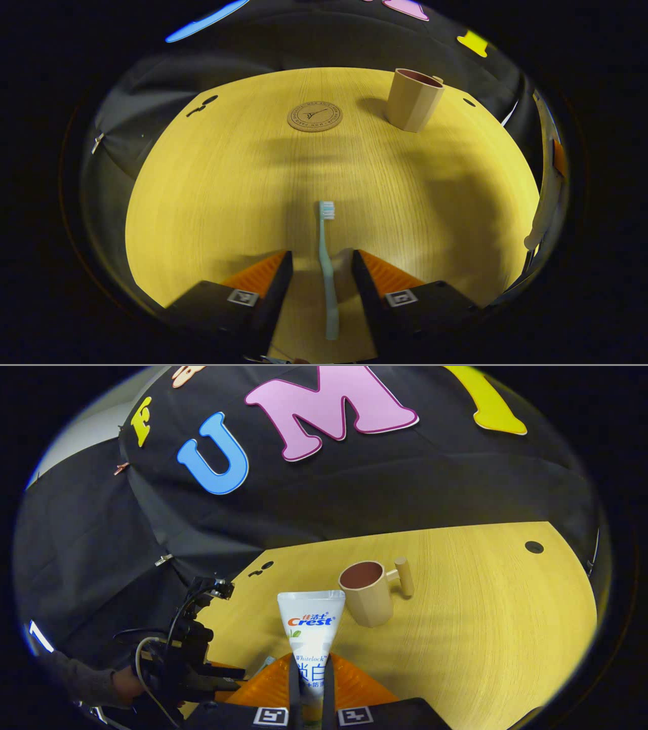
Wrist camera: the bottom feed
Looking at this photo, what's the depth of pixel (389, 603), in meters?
0.307
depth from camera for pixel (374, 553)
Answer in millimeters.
541
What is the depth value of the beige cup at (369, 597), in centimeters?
28.1
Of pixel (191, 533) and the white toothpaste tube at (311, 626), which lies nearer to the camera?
white toothpaste tube at (311, 626)
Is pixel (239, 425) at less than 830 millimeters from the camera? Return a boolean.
true
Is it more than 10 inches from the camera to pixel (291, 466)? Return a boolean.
true
